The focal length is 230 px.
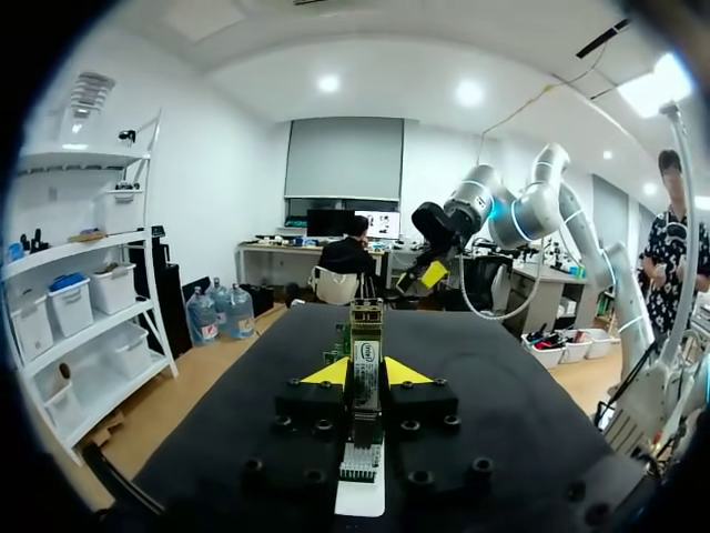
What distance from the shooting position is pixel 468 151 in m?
2.701

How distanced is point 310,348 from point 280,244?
2.365 meters

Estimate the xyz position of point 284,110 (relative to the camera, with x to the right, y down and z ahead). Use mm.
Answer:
(-1088, -2154, 2442)

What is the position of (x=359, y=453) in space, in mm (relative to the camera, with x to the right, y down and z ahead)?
(-5, 156, 156)

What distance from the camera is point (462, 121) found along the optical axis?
250.2 cm

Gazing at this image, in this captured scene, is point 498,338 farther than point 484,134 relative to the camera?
No

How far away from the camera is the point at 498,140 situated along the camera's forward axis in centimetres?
256.8

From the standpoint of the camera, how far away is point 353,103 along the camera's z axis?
2.376 metres

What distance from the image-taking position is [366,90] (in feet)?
6.668

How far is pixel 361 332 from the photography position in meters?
0.111

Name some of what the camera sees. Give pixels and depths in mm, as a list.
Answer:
- optical module [364, 351]: 110 mm

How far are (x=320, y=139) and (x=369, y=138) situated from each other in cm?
73.7

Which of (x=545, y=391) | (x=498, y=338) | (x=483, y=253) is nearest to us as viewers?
(x=545, y=391)

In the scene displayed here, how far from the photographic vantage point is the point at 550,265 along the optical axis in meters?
2.277

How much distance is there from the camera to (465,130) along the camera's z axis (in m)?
2.725

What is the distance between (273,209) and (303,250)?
118.3 centimetres

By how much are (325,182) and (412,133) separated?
4.588ft

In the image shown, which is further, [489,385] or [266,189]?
[266,189]
